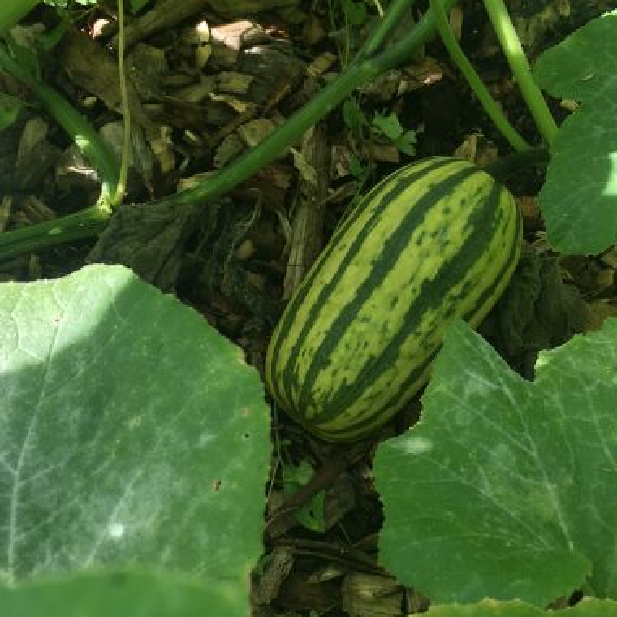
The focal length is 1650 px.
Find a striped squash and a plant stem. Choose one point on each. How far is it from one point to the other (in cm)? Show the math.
Striped squash: pixel (392, 294), depth ≈ 92.7 cm
Plant stem: pixel (122, 28), depth ≈ 96.7 cm
Difference in the image plane ≈ 22.2 cm
Depth difference = 96.7 - 92.7 = 4.0 cm
Total distance = sqrt(difference in the image plane^2 + depth difference^2) = sqrt(22.2^2 + 4.0^2) = 22.6 cm
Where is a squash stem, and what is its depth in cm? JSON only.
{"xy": [452, 38], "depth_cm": 94.9}
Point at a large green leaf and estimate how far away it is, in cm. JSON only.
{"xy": [604, 486], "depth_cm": 77.9}
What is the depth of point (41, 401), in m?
0.702
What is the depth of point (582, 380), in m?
0.806
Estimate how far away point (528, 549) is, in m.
0.756
